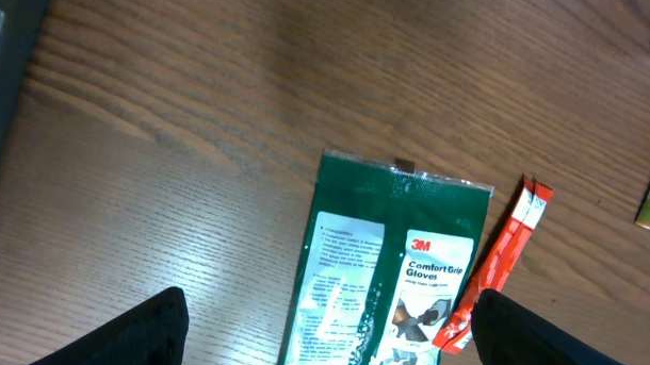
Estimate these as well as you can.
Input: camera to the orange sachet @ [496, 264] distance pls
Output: 271 millimetres
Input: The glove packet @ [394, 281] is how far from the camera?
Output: 259 millimetres
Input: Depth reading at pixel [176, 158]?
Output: 236 millimetres
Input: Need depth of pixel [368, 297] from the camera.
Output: 259 millimetres
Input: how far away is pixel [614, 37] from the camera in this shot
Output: 268 millimetres
